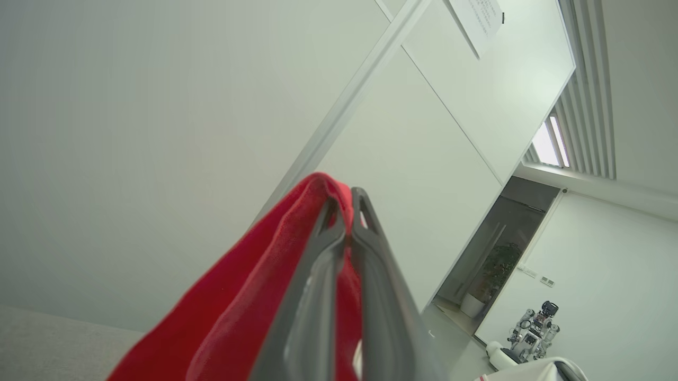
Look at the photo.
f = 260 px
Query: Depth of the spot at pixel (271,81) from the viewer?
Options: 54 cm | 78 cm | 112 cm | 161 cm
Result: 54 cm
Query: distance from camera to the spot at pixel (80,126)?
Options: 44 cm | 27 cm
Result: 44 cm
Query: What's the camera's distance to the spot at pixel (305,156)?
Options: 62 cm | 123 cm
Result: 62 cm
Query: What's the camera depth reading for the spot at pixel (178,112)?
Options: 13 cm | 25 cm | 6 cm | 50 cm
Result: 50 cm
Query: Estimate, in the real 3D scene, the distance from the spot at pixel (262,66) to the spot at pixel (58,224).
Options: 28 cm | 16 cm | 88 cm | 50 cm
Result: 50 cm
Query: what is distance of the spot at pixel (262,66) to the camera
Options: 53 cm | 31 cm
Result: 53 cm
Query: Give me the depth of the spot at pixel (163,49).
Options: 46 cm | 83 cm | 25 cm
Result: 46 cm
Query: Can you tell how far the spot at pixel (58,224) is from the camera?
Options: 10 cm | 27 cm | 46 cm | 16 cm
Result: 46 cm
